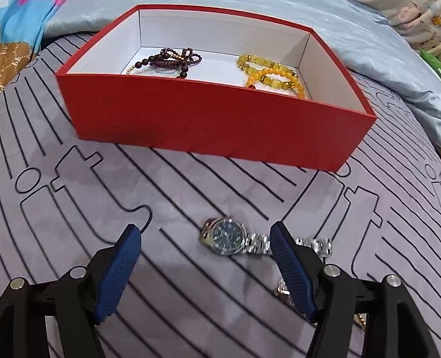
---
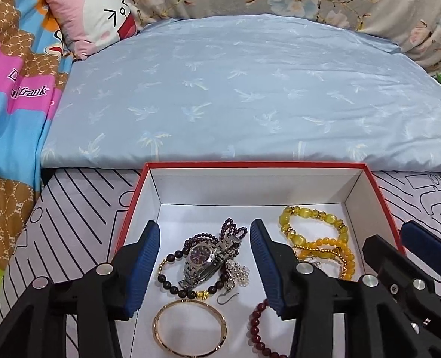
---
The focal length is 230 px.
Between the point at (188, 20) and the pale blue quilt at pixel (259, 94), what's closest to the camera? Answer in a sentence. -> Of the point at (188, 20) and the pale blue quilt at pixel (259, 94), the one in front from the camera's view is the pale blue quilt at pixel (259, 94).
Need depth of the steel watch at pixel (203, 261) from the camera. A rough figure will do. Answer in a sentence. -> The steel watch at pixel (203, 261) has a depth from the camera of 19 centimeters.
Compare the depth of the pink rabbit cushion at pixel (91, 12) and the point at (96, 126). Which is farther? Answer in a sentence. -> From the camera's viewpoint, the farther of the pink rabbit cushion at pixel (91, 12) and the point at (96, 126) is the pink rabbit cushion at pixel (91, 12).
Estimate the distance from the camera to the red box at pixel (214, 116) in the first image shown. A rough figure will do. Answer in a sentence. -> The red box at pixel (214, 116) in the first image shown is at a depth of 14 centimeters.
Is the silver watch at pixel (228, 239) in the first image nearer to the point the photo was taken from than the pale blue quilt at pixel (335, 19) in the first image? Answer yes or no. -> Yes
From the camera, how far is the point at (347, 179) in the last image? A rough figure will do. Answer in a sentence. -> Looking through the camera, the point at (347, 179) in the last image is about 22 centimeters away.
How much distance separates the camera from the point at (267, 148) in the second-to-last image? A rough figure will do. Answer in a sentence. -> The point at (267, 148) in the second-to-last image appears at a camera distance of 16 centimeters.
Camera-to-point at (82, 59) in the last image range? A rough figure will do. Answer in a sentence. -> The point at (82, 59) in the last image sits 55 centimeters from the camera.
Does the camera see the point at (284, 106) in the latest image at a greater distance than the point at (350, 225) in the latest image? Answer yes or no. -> Yes
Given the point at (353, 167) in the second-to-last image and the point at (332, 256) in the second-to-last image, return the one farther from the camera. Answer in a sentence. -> Looking at the point at (353, 167) in the second-to-last image and the point at (332, 256) in the second-to-last image, the one further back is the point at (353, 167) in the second-to-last image.
